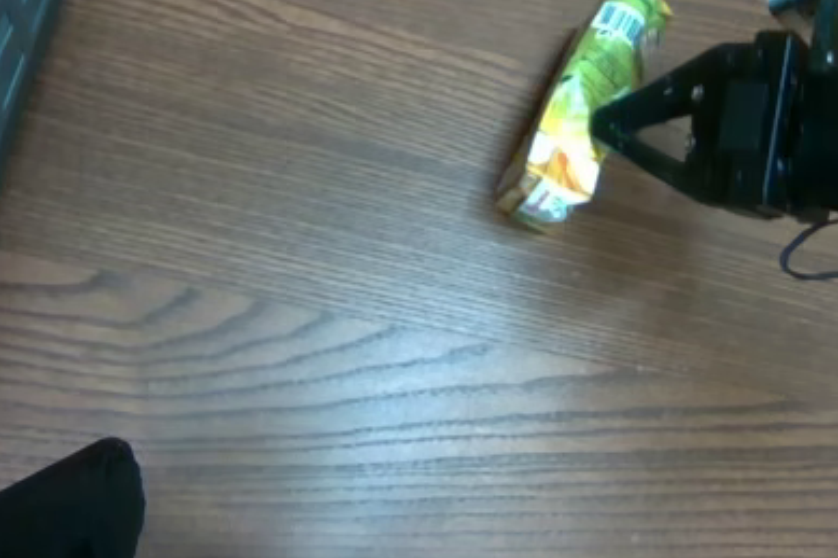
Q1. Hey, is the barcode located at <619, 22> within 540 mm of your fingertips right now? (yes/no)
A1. yes

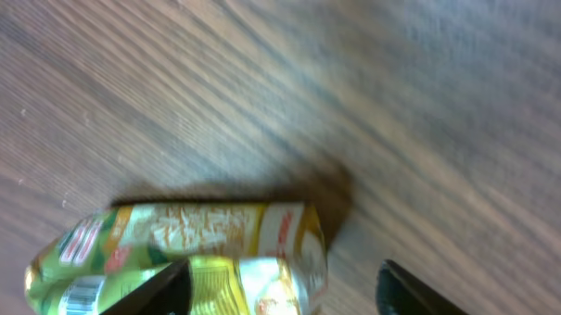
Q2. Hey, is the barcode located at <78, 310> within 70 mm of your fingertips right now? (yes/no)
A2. no

